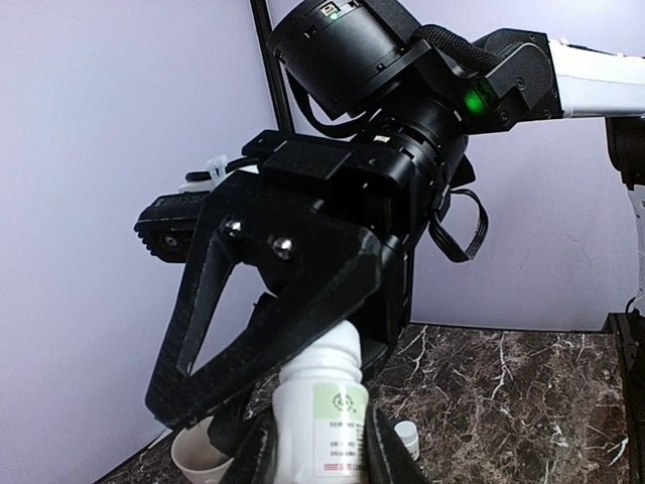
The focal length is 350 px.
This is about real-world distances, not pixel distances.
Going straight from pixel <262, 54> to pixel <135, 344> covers 74 centimeters.
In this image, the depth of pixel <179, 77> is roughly 61 centimeters.
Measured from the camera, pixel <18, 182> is 38 centimeters away.
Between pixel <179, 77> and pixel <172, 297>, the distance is 44 centimeters.
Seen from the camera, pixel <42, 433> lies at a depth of 37 centimeters.
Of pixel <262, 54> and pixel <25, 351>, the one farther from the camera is pixel <262, 54>.
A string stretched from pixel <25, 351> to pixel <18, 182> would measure 26 centimeters.
